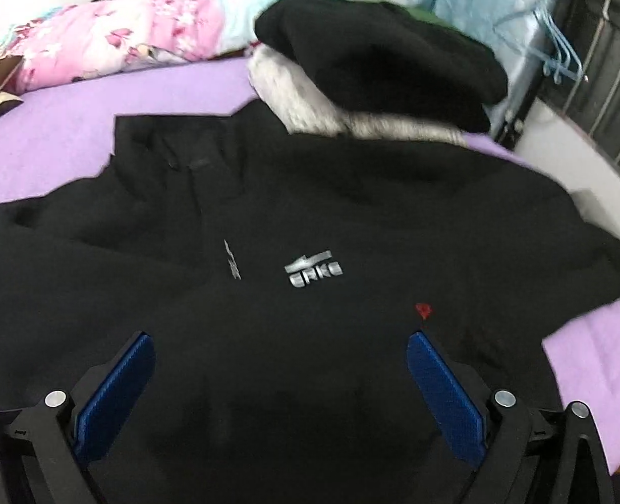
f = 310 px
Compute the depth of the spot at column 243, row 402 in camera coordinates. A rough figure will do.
About 19 centimeters
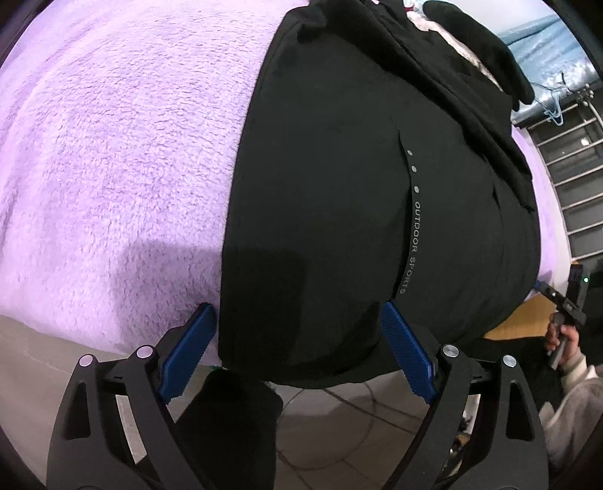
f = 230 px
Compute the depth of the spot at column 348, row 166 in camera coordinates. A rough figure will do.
About 12 centimeters
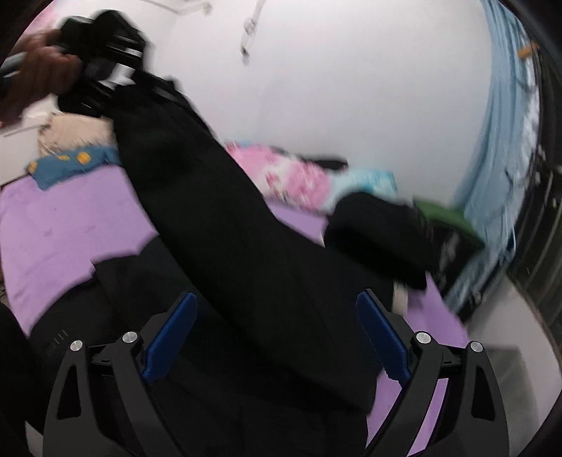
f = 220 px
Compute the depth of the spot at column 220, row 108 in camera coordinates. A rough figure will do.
About 138 centimeters
